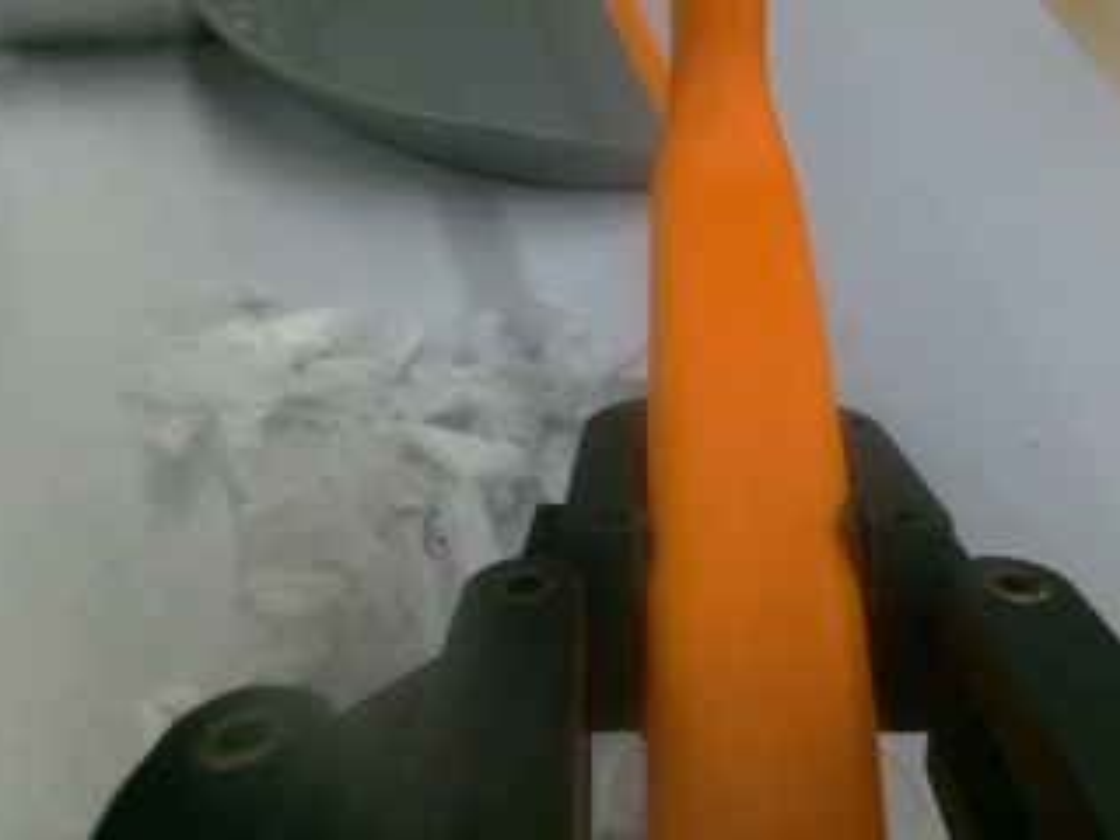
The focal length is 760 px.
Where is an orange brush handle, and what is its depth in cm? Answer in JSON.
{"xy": [761, 726], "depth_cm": 7.1}
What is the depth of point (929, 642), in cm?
7.7
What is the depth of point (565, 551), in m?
0.079
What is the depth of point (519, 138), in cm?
21.7
